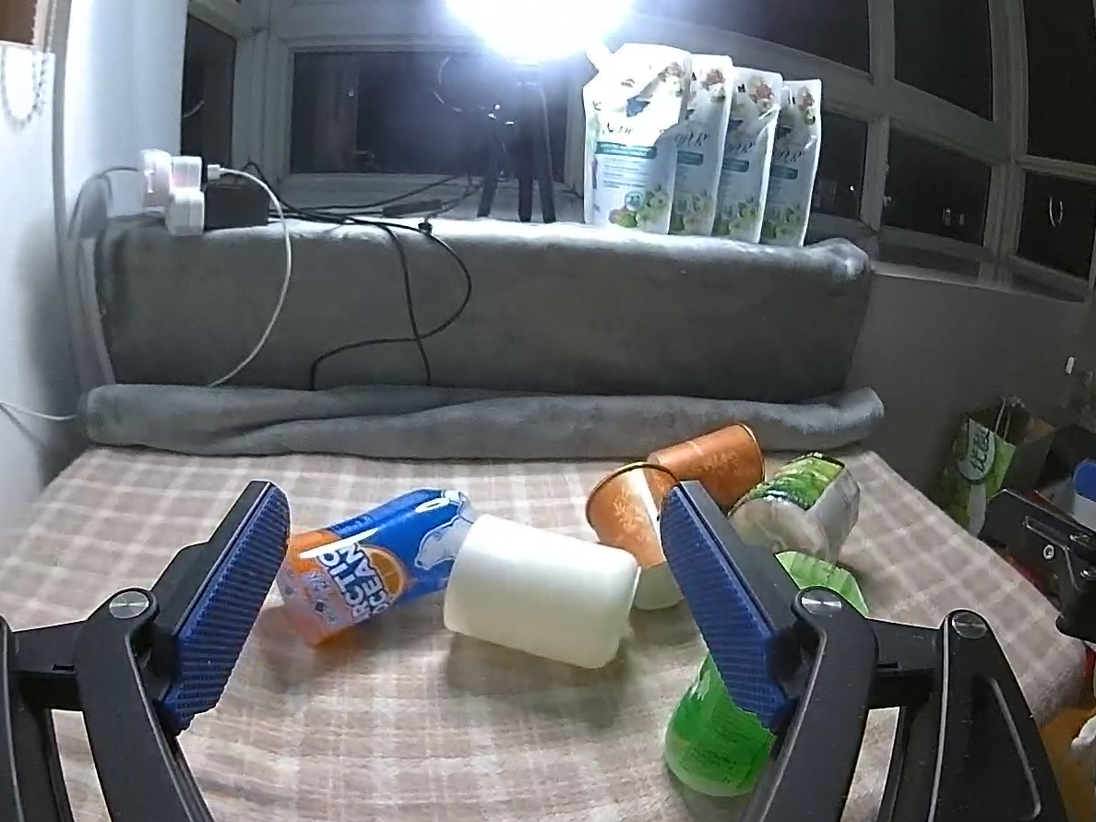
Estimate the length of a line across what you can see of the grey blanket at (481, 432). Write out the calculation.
True span: about 6.3 cm
Endpoints: (481, 391), (481, 459)
Span in the image = 459 - 391 = 68 px
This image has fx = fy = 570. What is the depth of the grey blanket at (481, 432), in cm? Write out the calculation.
Depth = focal length * true span / span in the image = 570 * 6.3 / 68 = 52.8 cm
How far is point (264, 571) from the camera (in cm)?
9.9
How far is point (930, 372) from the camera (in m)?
0.585
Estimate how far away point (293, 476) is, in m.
0.462
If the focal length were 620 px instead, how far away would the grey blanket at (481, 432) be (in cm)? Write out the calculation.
Depth = focal length * true span / span in the image = 620 * 6.3 / 68 = 57.4 cm
